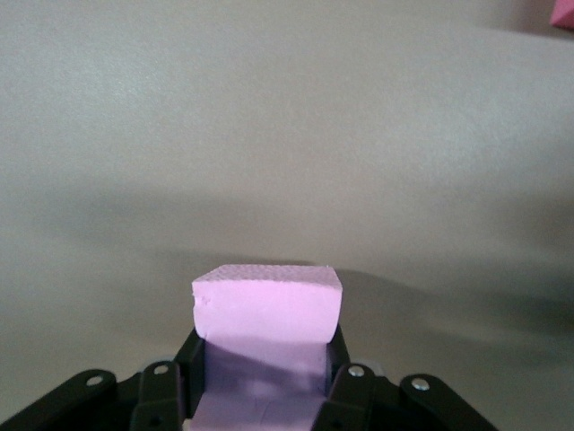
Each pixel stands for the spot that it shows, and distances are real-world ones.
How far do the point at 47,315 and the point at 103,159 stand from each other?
11.6 cm

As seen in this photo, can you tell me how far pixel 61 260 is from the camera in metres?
0.23

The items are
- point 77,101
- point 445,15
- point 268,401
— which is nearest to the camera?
point 268,401

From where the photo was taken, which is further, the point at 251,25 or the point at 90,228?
the point at 90,228

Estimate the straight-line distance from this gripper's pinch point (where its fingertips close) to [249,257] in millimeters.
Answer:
70

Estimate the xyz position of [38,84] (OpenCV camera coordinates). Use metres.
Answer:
(-0.161, -0.086, 0.220)

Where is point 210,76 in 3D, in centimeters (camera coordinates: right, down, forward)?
(-4.8, -8.7, 21.0)

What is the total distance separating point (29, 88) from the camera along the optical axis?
221 millimetres

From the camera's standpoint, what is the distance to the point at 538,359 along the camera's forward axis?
0.696 ft

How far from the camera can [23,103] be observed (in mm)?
222

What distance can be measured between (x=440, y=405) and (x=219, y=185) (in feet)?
0.54

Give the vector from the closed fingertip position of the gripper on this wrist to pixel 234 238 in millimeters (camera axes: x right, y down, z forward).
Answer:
(-24, -50, 56)

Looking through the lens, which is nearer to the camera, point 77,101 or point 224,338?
point 224,338

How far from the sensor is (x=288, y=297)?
131 mm

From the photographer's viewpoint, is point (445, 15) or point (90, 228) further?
point (90, 228)

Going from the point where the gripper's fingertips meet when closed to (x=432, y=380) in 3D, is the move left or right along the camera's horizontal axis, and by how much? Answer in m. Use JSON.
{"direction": "right", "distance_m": 0.055}

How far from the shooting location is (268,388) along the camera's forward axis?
133 millimetres

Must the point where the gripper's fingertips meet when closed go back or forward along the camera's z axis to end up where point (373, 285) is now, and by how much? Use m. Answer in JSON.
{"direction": "forward", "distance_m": 0.052}

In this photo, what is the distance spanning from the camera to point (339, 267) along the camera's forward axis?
0.22 meters

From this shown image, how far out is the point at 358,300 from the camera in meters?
0.22

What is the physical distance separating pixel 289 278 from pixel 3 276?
0.723ft

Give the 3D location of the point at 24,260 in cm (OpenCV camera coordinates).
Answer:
(-18.0, 2.8, 23.5)

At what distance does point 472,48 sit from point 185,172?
184mm

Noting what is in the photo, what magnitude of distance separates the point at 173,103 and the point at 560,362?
0.28 m

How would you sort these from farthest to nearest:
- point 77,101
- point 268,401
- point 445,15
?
point 77,101 → point 445,15 → point 268,401

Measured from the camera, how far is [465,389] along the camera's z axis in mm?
218

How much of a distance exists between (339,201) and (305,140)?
0.138ft
